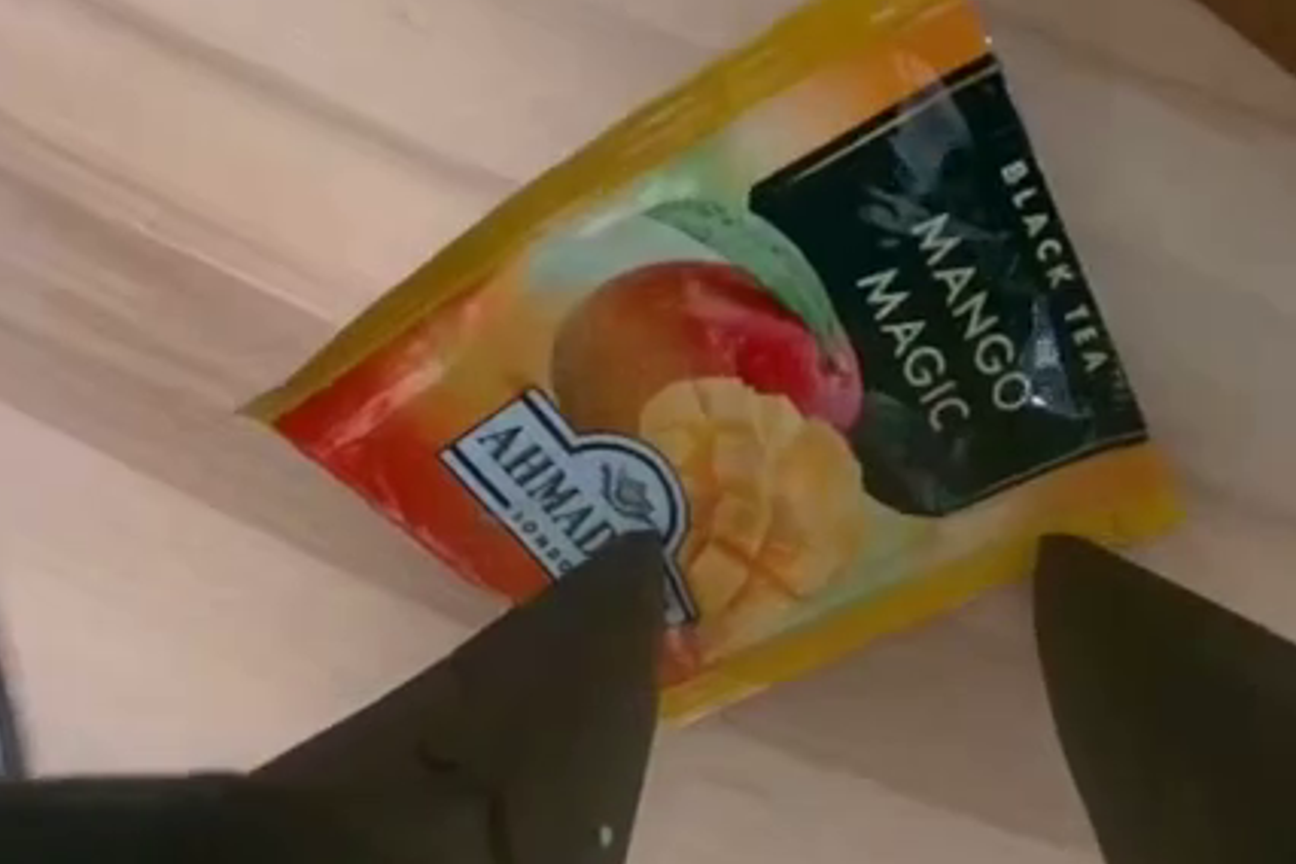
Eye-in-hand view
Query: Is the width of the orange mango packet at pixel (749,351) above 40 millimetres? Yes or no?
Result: Yes.
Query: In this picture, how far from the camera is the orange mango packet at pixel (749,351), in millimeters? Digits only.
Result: 91
